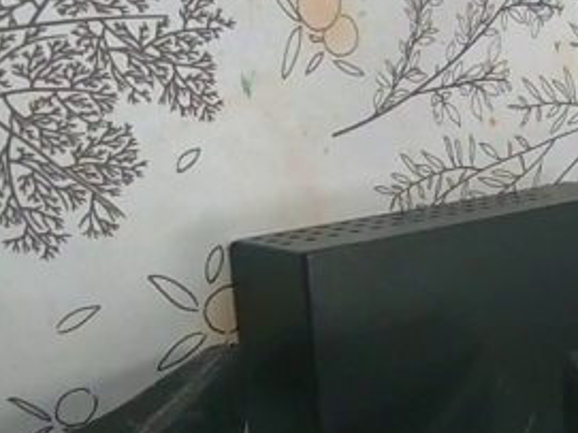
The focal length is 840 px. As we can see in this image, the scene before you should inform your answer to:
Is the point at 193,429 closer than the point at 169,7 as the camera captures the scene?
Yes

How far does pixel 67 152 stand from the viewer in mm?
140

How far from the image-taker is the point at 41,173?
0.455ft

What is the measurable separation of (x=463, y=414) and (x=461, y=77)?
0.076 metres

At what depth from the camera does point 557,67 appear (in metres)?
0.205

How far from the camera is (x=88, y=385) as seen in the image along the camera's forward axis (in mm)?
144

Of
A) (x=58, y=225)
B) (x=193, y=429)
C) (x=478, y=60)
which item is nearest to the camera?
(x=193, y=429)

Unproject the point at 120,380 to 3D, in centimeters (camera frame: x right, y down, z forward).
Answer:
(-2.8, 2.8, 14.7)

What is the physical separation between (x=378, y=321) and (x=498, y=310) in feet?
0.098

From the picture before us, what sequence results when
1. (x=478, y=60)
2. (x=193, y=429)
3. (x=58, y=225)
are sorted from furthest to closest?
1. (x=478, y=60)
2. (x=58, y=225)
3. (x=193, y=429)

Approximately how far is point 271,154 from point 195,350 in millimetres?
39

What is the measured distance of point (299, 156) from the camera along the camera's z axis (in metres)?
0.165

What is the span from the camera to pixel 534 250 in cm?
16.6

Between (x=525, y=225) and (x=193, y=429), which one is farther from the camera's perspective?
(x=525, y=225)

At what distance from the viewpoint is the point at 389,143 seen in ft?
0.579

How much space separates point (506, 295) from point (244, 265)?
52mm

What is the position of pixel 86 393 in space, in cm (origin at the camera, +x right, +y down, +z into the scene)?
(-3.3, 3.0, 14.4)

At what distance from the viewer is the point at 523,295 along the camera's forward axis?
164 millimetres

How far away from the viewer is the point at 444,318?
0.501 feet

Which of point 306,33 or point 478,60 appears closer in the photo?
point 306,33

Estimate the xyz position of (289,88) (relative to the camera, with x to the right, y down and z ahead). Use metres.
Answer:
(0.000, -0.024, 0.162)

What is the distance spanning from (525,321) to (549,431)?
27mm

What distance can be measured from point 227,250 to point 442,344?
43mm
